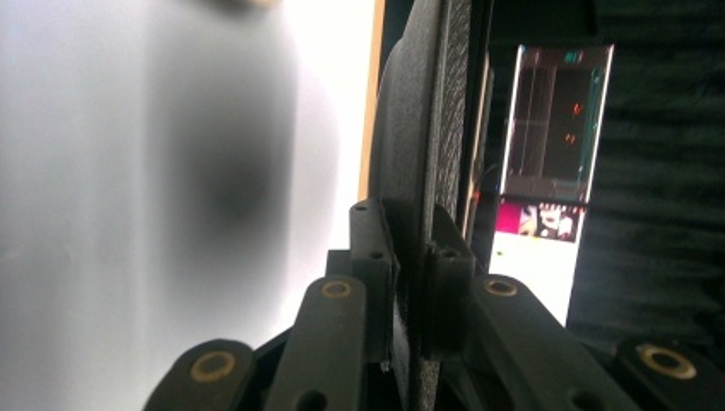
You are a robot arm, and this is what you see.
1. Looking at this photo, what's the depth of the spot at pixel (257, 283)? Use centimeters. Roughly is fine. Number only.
23
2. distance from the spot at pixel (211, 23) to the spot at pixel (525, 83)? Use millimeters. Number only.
1597
